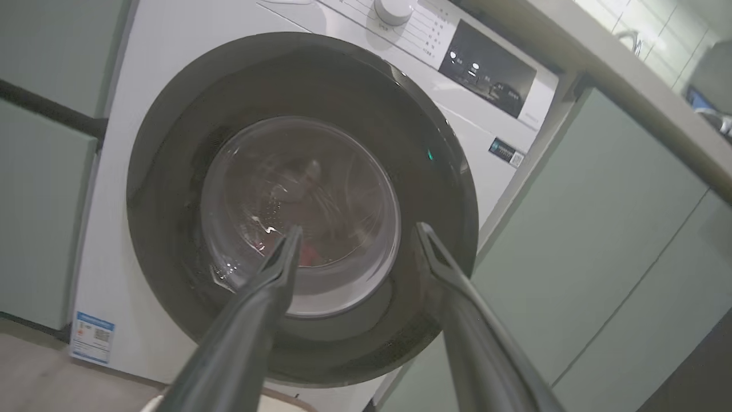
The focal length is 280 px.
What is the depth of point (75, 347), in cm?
49.3
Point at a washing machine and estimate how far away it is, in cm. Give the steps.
Position in the image: (334, 116)
Endpoints: (102, 152), (480, 225)
Span in the image = √((480 - 102)² + (225 - 152)²) = 385 px
True span ≈ 52.9 cm
Depth = focal length × true span / span in the image = 280 × 52.9 / 385 = 38.5 cm
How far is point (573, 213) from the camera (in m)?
0.53
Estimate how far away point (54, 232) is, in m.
0.42
